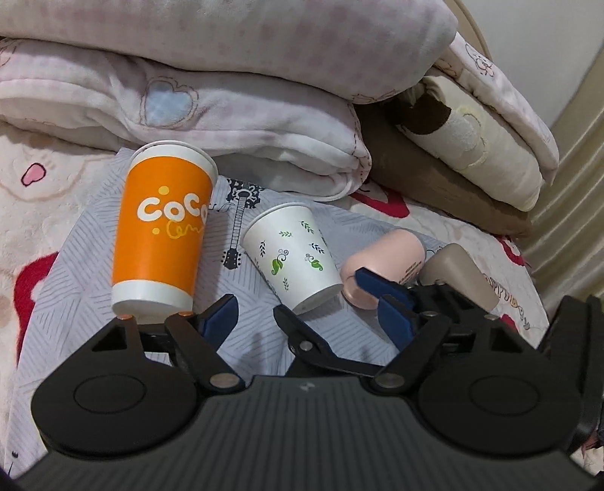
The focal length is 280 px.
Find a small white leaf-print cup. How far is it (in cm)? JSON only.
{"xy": [284, 243], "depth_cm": 22.7}
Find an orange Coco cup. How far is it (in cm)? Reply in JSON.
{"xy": [170, 179], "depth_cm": 19.4}
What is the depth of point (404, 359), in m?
0.07
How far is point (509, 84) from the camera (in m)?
0.41
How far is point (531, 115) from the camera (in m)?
0.44
